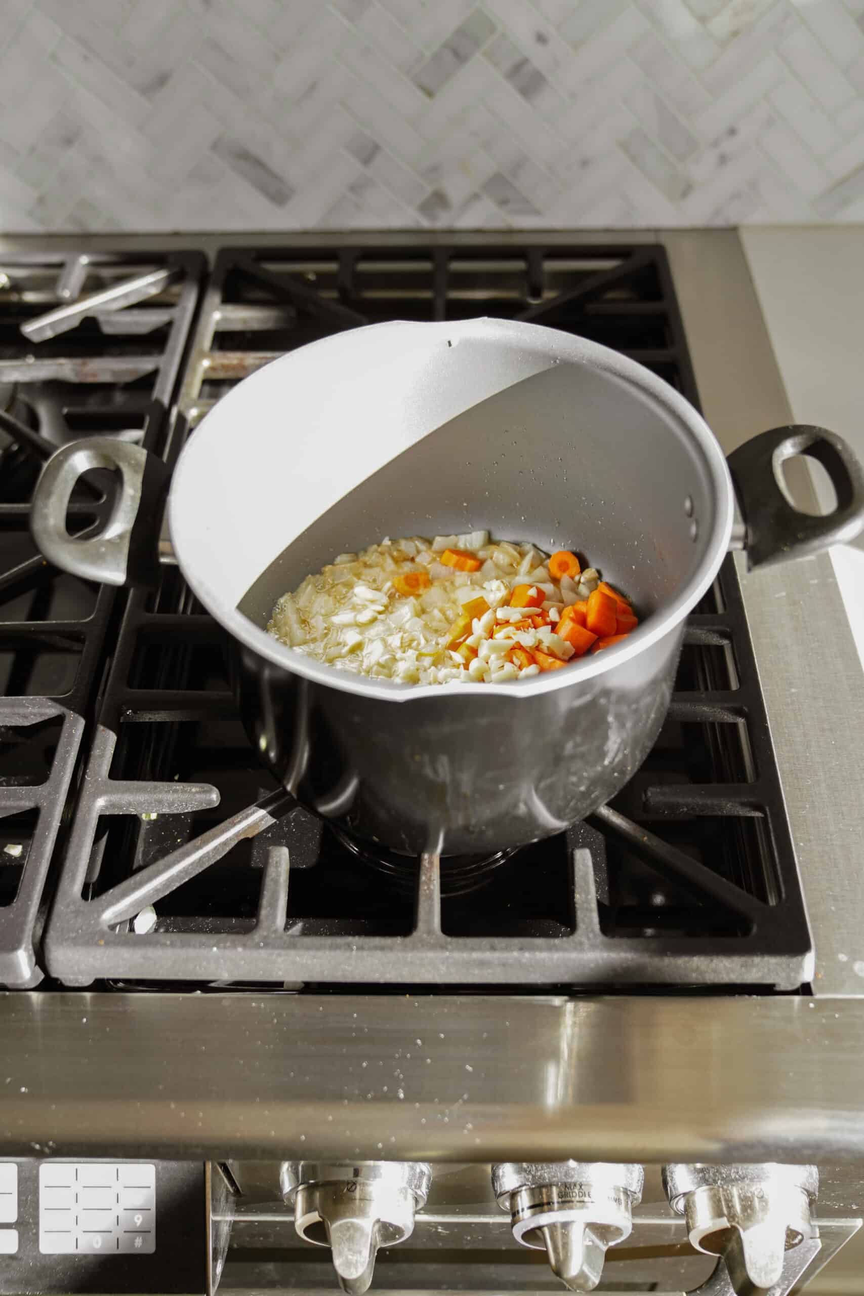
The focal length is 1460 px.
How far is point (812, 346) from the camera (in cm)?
96.3
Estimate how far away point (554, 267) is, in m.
1.00
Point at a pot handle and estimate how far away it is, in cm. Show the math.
Location: (124, 520)
Edges: (88, 437), (117, 583)
Apparent size = sqrt((117 - 88)^2 + (583 - 437)^2) = 149 px
Actual size: about 7.2 cm
Distance = focal length * actual size / apparent size = 1460 * 7.2 / 149 = 70.6 cm
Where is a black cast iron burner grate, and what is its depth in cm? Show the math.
Location: (284, 871)
Edges: (398, 249), (434, 980)
Apparent size = sqrt((434 - 398)^2 + (980 - 249)^2) = 732 px
Actual size: about 35.8 cm
Distance = focal length * actual size / apparent size = 1460 * 35.8 / 732 = 71.4 cm
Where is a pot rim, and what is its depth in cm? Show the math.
Location: (544, 681)
Edges: (214, 618), (731, 478)
Apparent size = sqrt((731 - 214)^2 + (618 - 478)^2) = 536 px
Actual size: about 22.5 cm
Distance = focal length * actual size / apparent size = 1460 * 22.5 / 536 = 61.3 cm
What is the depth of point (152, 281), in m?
0.98
